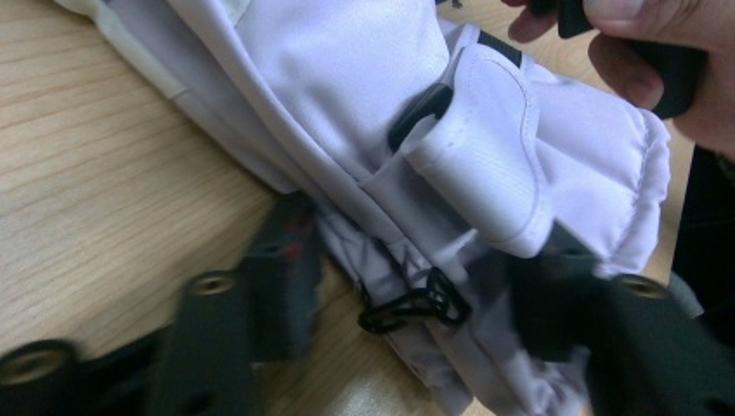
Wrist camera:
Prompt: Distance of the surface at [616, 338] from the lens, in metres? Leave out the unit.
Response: 0.061

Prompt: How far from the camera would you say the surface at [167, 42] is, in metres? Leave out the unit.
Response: 0.098

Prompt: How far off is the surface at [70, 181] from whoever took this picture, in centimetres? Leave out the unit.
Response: 8.8

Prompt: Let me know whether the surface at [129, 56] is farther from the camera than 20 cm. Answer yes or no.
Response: no

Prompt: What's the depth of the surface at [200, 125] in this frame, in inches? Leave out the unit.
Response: 4.1

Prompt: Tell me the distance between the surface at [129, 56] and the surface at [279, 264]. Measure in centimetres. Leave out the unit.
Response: 8.1

